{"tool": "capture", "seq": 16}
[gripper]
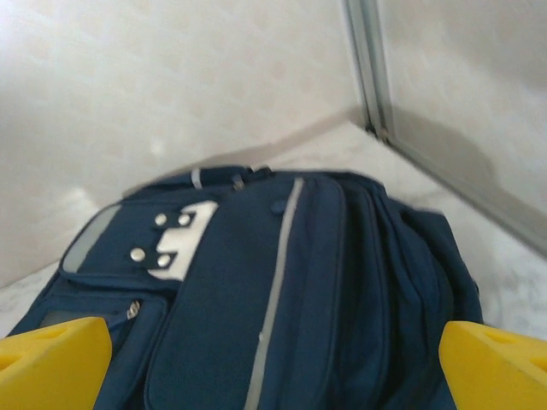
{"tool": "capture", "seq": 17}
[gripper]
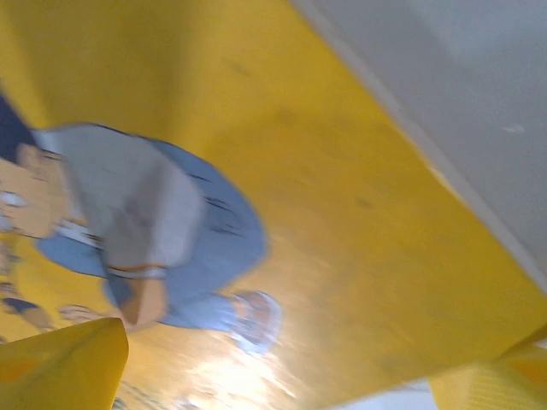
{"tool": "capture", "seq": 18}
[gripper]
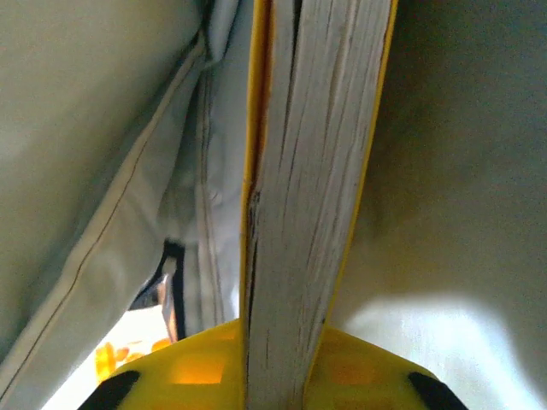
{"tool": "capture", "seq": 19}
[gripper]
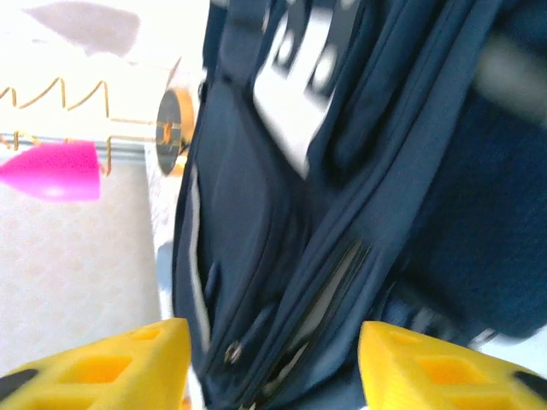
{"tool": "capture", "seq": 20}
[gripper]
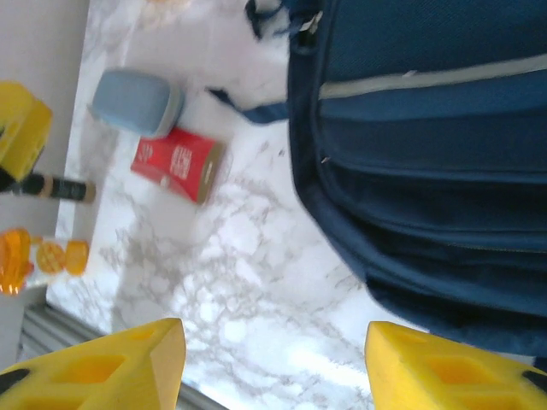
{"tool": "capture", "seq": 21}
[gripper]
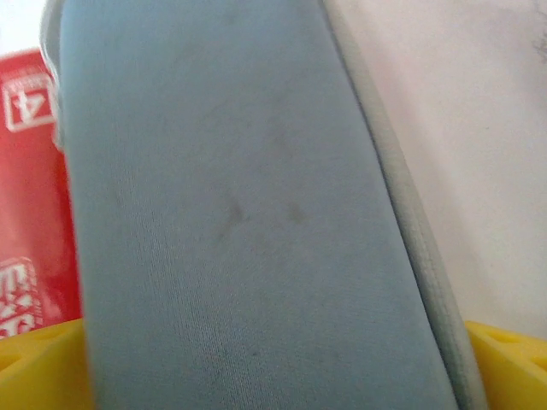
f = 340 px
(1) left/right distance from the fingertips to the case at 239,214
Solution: 0.9 centimeters left.
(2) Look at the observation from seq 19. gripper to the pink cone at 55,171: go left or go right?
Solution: Left.
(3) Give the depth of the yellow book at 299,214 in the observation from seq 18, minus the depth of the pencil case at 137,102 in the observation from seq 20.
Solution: -37.0 centimeters.
